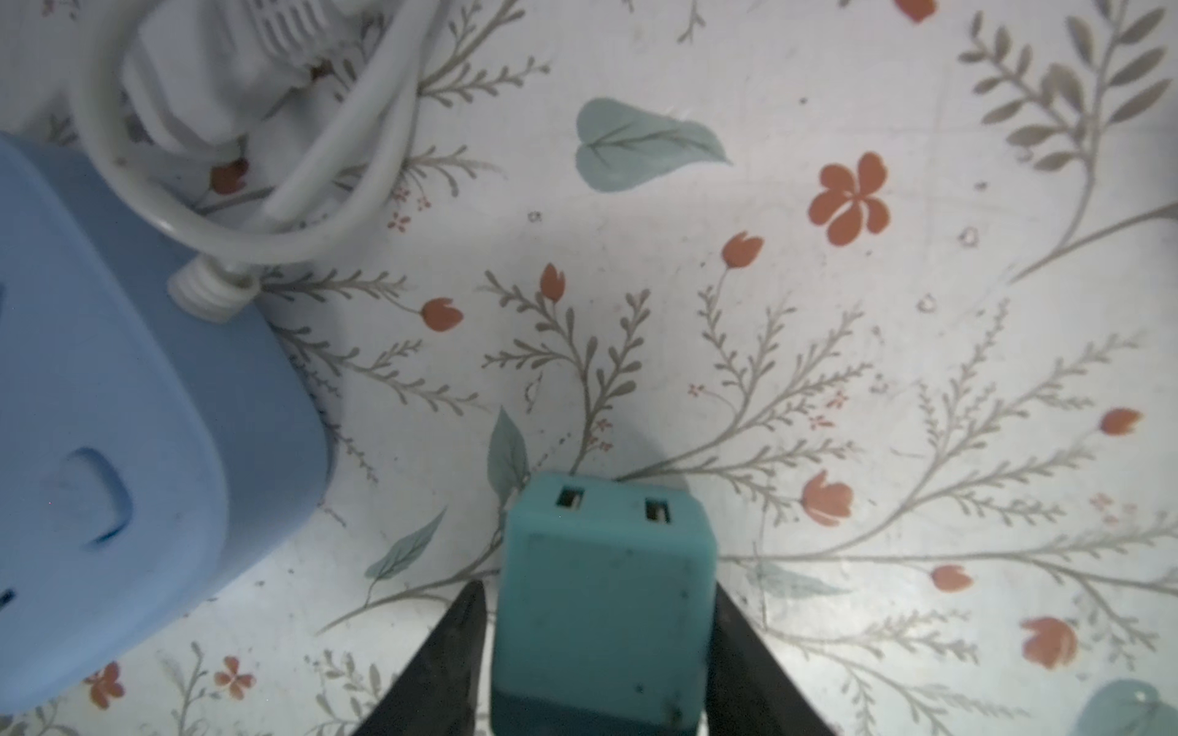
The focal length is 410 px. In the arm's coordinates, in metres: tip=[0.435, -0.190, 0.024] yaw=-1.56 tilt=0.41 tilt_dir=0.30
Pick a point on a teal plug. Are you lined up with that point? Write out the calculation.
Teal plug: at (606, 598)
Going straight down, the gripper lands at: (586, 607)
Gap right in the picture ~ 0.005 m
Gap up in the picture ~ 0.014 m
Picture right, in the arm's axes = (cos(yaw), sin(yaw)) = (cos(-1.56), sin(-1.56)) = (0.011, -1.000)
Picture up, in the arm's axes = (-sin(yaw), cos(yaw)) = (1.000, 0.011)
Move = gap right * picture right + gap up * picture up = 0.005 * (0.011, -1.000) + 0.014 * (1.000, 0.011) = (0.014, -0.005) m
Target = tip + move = (0.435, -0.190) + (0.014, -0.005) = (0.449, -0.195) m
Distance to move = sqrt(0.014**2 + (-0.005)**2) = 0.015 m
Lined up (within 0.02 m)? 0.015 < 0.02, so yes
